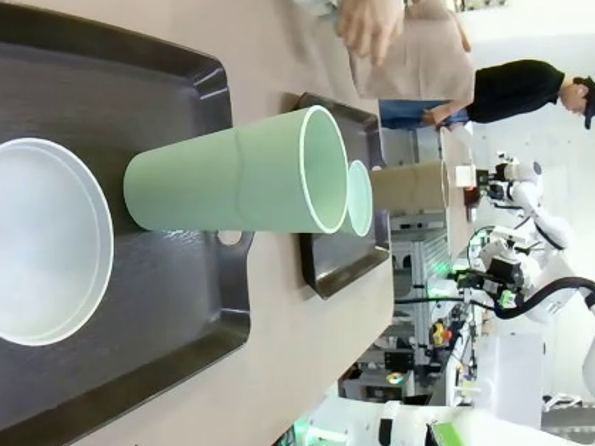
Give the depth of the pale green cup at (235,173) relative to the camera. Report lengths in centimeters. Tell me briefly.
Answer:
Estimated at 34.6 cm.
Tell me the distance from the viewpoint to the white bowl at (26,263). Report lengths in centimeters. Tell me briefly.
Answer:
Somewhere near 29.4 cm.
How far from the camera would you say pixel (7,203) is? Report lengths in centimeters. Answer in a sentence.
Answer:
Its depth is about 28.4 cm.
For my depth test, please say which of pixel (298,426) and pixel (506,340) is the farther object. Tell me briefly.
Answer:
Farther: pixel (506,340)
Ranking pixel (269,256) and pixel (416,360) by distance from the camera, which comes out farther? Answer in a sentence.
Answer:
Pixel (416,360), it's more distant.
From where this photo was taken, how far away is pixel (520,49)? Report lengths in centimeters. Tell me briefly.
Answer:
Depth: 395.7 cm.
